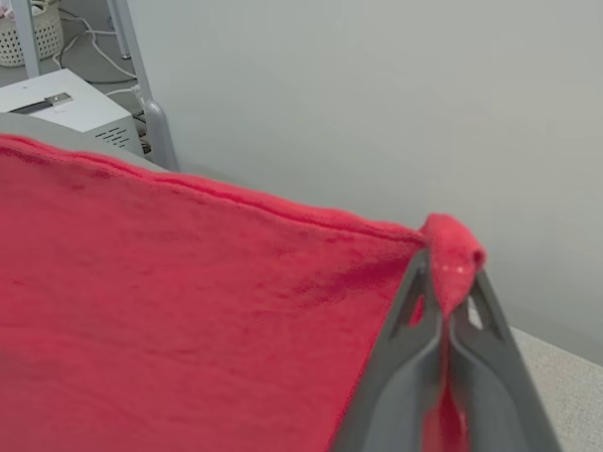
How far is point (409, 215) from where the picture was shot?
2.254 ft

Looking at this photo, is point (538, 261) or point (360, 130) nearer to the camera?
point (538, 261)

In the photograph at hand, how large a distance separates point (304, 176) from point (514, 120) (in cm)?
37.1

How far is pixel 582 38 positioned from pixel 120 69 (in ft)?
4.631

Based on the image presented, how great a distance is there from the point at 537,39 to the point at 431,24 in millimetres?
115

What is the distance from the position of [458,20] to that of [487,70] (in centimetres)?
6.0

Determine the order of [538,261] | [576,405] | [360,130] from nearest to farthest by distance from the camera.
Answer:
[576,405], [538,261], [360,130]

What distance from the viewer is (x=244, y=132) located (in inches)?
32.60

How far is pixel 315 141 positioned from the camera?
730 mm

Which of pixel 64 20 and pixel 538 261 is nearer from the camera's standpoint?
pixel 538 261

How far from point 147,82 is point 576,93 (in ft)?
2.327

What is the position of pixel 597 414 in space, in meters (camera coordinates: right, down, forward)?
(0.230, 0.151, 0.350)

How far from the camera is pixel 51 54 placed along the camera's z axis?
1.601 metres

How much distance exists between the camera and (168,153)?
3.219 feet

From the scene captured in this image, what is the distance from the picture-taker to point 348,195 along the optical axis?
753mm

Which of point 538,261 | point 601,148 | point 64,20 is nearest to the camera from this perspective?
point 601,148

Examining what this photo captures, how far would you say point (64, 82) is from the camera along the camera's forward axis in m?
1.175

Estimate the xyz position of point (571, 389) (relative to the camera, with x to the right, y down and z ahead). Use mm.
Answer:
(219, 137, 370)

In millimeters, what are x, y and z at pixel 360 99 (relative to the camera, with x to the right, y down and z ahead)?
(74, -161, 629)

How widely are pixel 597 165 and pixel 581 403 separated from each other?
25.1 centimetres

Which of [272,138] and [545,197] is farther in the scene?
[272,138]

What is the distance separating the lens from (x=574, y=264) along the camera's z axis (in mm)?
556

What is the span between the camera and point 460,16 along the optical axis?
0.476 m
